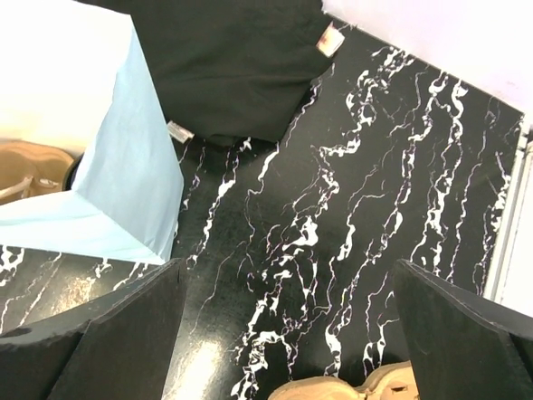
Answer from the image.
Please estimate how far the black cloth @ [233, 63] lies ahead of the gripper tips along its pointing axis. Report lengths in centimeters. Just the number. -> 36.6
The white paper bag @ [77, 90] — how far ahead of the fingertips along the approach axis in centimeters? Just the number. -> 19.2
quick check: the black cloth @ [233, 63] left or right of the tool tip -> left
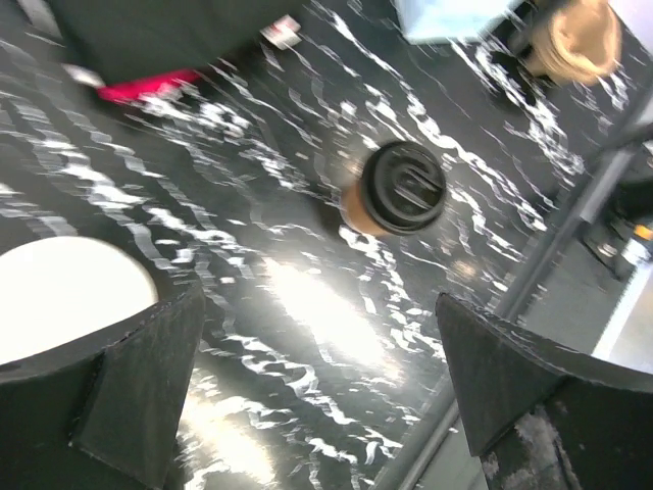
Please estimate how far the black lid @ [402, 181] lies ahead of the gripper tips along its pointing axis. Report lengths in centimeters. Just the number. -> 19.2
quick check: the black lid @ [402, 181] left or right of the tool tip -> right
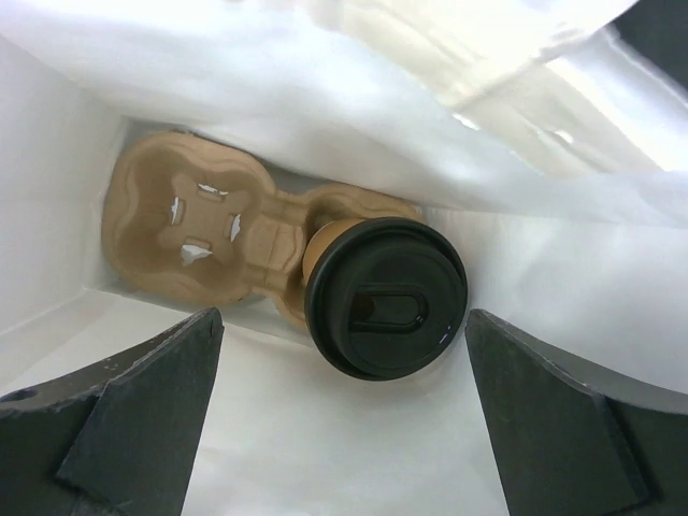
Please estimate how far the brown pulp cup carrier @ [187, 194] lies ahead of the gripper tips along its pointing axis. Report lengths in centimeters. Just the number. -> 12.7
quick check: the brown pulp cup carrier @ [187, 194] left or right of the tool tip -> left
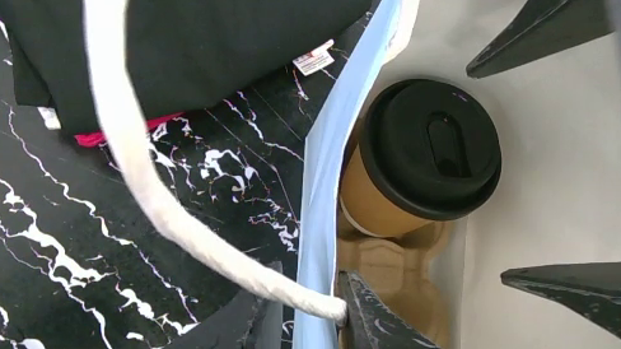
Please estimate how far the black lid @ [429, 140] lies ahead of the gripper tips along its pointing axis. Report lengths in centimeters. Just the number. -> 13.6
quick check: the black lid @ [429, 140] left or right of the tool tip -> right
